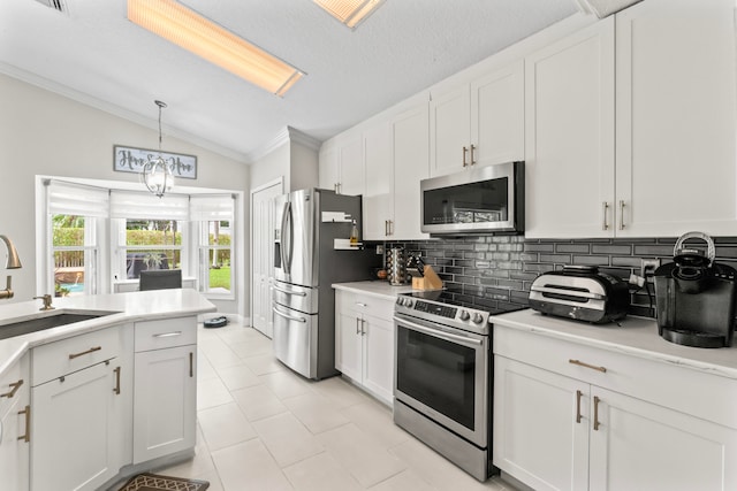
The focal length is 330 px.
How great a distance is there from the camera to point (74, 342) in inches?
62.3

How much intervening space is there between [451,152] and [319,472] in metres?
2.30

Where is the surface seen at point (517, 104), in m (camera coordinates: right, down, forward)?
(0.94, -0.89, 2.08)

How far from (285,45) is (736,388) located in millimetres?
2993

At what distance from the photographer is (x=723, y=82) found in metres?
1.37

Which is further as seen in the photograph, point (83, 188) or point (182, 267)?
point (182, 267)

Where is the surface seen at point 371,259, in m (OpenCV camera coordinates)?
(0.03, 0.15, 3.56)

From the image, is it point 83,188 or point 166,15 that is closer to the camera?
point 166,15

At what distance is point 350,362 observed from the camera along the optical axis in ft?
9.95

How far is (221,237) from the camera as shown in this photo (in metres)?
5.61

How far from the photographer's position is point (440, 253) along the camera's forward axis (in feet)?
9.94

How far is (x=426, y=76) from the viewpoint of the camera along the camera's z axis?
260cm

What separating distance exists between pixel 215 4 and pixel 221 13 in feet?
0.25

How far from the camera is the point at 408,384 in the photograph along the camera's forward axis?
7.59 feet

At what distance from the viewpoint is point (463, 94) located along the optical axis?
95.3 inches

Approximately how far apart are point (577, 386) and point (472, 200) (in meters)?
1.27

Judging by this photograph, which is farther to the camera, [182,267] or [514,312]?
[182,267]

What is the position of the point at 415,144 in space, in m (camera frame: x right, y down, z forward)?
(0.40, -0.87, 2.83)

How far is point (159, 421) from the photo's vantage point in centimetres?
192

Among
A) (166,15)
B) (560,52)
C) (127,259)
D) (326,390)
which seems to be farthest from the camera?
(127,259)

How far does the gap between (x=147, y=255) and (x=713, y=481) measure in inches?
244

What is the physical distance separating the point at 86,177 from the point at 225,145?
175cm

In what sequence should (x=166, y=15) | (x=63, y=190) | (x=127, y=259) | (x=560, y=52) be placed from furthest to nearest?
(x=127, y=259), (x=63, y=190), (x=166, y=15), (x=560, y=52)
